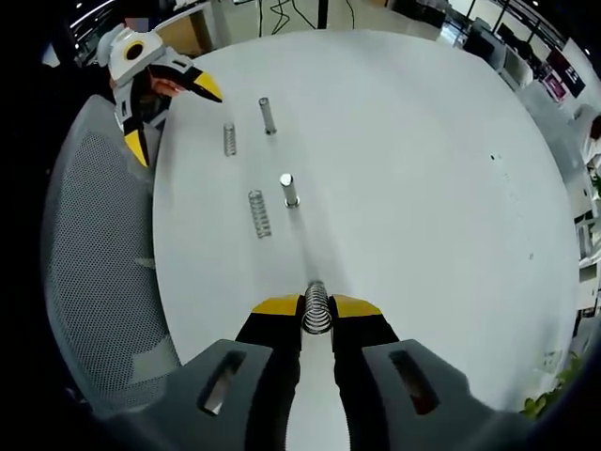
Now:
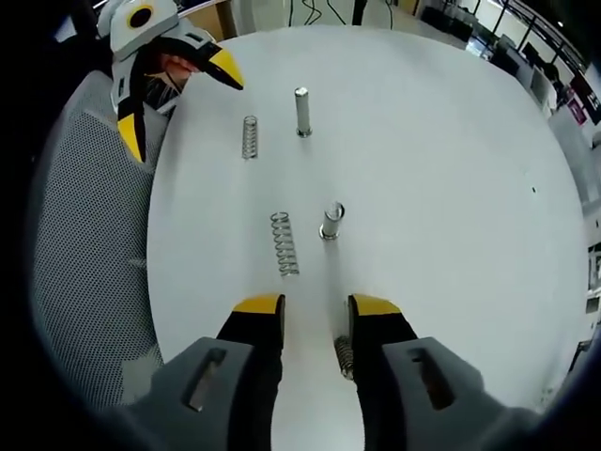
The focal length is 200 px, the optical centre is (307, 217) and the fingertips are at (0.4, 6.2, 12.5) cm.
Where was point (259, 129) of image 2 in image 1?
[236, 132]
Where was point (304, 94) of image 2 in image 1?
[266, 103]
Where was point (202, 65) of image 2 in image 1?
[187, 85]
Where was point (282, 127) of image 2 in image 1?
[254, 128]
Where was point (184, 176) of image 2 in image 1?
[180, 177]
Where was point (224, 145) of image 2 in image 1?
[210, 147]
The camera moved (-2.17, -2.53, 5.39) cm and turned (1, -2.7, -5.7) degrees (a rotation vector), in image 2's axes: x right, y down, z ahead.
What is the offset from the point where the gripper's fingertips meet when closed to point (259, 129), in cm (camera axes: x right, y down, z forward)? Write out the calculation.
Same point in image 1: (236, 132)
Lens distortion: too large to triangulate
Estimated depth ~ 21.8 cm
Right of the camera ~ -5.7 cm
Down from the camera ~ -10.6 cm
Offset = (right, down, depth) - fingertips = (-5.7, -10.6, 21.8) - (0.4, 6.2, 12.5) = (-6.1, -16.8, 9.3) cm
Between the fingers? no
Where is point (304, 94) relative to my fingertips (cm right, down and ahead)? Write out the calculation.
Same point in image 1: (266, 103)
Lens distortion: too large to triangulate
Estimated depth ~ 15.0 cm
Right of the camera ~ -0.2 cm
Down from the camera ~ -10.7 cm
Offset = (right, down, depth) - fingertips = (-0.2, -10.7, 15.0) - (0.4, 6.2, 12.5) = (-0.6, -16.9, 2.5) cm
Between the fingers? no
